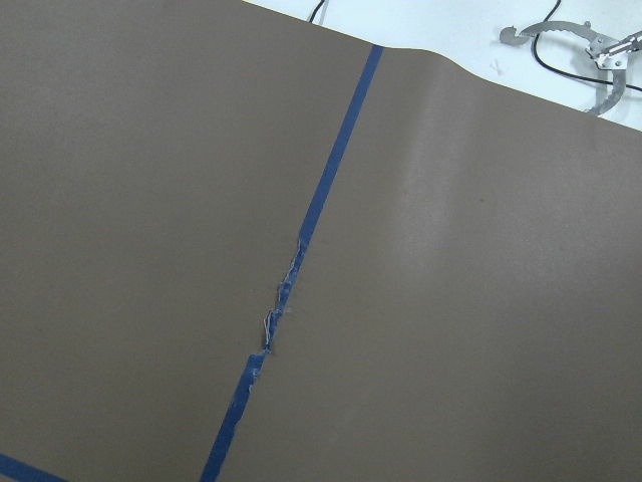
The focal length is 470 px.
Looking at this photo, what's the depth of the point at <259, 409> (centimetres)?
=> 30.5
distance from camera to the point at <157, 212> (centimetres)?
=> 34.8
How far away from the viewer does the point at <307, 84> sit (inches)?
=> 15.7
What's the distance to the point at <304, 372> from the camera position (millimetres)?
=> 315
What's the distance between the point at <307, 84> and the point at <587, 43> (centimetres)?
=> 40.4
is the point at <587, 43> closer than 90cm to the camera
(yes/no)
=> yes
